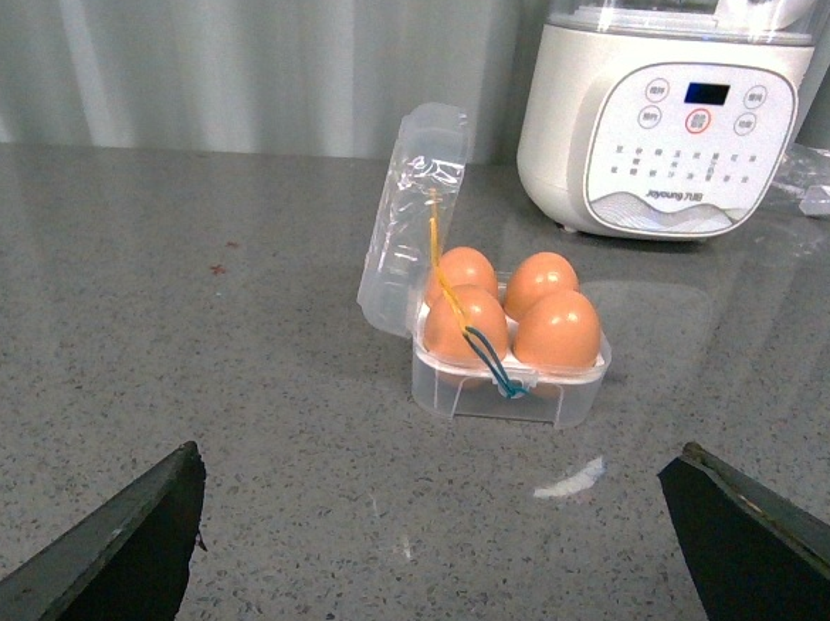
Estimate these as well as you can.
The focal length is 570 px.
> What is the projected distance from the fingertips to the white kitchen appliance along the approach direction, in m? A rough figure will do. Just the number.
0.37
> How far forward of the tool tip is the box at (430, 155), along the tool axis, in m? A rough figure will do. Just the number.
0.16
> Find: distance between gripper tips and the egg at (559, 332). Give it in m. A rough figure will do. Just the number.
0.18
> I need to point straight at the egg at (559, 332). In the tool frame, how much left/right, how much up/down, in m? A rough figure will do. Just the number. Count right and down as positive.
[0.07, 0.06]
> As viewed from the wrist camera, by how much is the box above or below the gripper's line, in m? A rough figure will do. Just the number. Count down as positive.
-0.02
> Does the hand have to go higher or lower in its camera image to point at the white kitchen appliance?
up
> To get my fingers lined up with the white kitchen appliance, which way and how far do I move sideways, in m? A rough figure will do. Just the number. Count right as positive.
0.20
